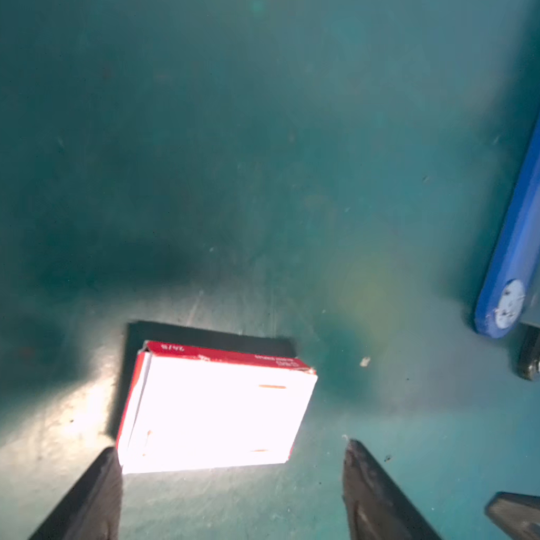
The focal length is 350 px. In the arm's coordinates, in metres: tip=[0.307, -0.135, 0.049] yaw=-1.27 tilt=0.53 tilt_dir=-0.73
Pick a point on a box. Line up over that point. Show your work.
Box: at (214, 407)
Spot straight below the gripper: (191, 395)
Error right in the picture: about 0.008 m
Error up in the picture: about -0.007 m
Picture right, in the arm's axes = (cos(yaw), sin(yaw)) = (cos(-1.27), sin(-1.27)) = (0.296, -0.955)
Picture up, in the arm's axes = (-sin(yaw), cos(yaw)) = (0.955, 0.296)
Move = error right * picture right + error up * picture up = 0.008 * (0.296, -0.955) + (-0.007) * (0.955, 0.296) = (-0.004, -0.010) m
New position = tip + move = (0.307, -0.135) + (-0.004, -0.010) = (0.303, -0.145) m
Distance to move = sqrt((-0.004)^2 + (-0.010)^2) = 0.011 m
Already lined up (within 0.02 m)? 0.011 < 0.02, so yes
